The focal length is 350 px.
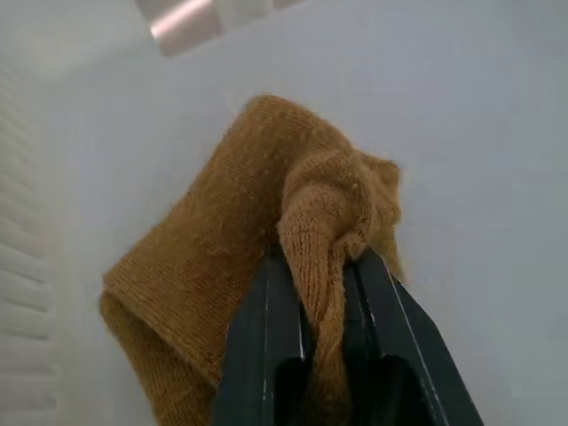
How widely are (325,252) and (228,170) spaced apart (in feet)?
0.152

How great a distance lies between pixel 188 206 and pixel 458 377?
0.079 m

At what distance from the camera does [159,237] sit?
100 mm

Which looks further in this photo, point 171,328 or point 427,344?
point 171,328

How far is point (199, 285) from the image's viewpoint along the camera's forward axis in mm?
92

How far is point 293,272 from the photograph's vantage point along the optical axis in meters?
0.069

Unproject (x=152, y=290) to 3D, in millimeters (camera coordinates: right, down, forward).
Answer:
(-33, 20, 90)

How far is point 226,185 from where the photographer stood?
0.103 meters

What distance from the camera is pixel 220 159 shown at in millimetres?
106

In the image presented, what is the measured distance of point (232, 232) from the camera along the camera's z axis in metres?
0.098

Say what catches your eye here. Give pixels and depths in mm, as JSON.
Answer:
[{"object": "mustard-yellow sock", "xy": [222, 231], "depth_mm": 99}]

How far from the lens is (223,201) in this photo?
0.102 metres

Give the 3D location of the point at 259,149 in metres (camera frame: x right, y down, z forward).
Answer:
(-0.006, -0.019, 0.103)

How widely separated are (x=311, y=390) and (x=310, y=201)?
37 mm

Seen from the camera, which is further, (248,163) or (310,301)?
(248,163)

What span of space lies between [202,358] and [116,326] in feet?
0.102

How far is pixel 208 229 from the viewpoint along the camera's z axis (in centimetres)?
9.9
